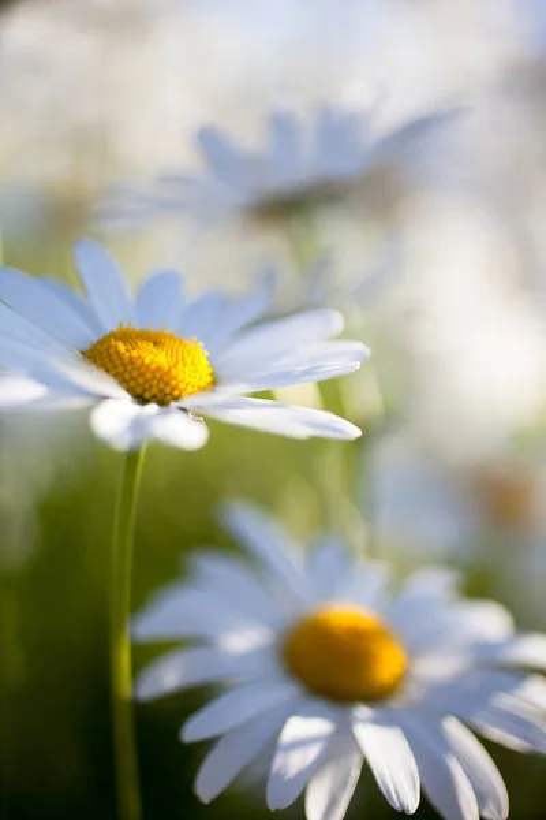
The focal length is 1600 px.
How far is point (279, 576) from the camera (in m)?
0.242
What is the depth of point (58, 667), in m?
0.274
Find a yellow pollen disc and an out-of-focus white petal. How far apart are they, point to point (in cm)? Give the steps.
Yellow pollen disc: at (153, 364), depth ~ 18.3 cm
Out-of-focus white petal: at (197, 670), depth ~ 21.2 cm
Offset across the image ~ 4.0 cm
Depth offset = 21.2 - 18.3 = 2.9 cm
Straight-line distance = sqrt(offset across the image**2 + depth offset**2) = sqrt(4.0**2 + 2.9**2) = 4.9 cm
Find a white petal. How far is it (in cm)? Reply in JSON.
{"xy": [277, 418], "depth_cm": 17.1}
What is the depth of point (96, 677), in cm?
27.6
